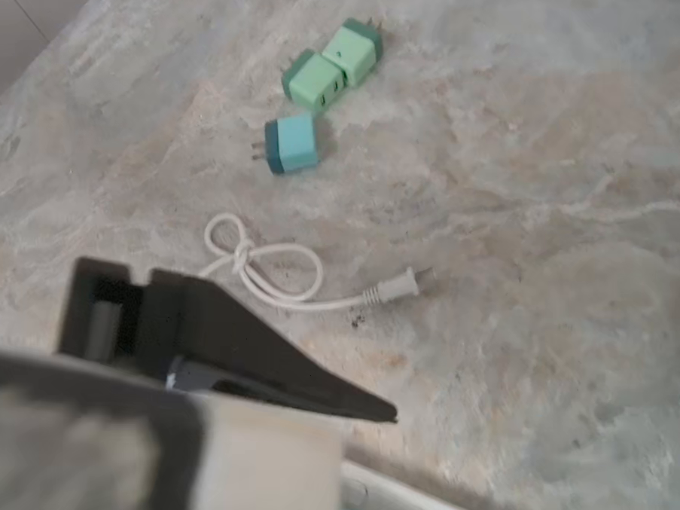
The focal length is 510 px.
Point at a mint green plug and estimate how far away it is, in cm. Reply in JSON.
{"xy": [312, 79], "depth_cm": 49.1}
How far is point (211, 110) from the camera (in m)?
0.543
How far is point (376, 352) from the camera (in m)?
0.415
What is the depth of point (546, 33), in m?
0.465
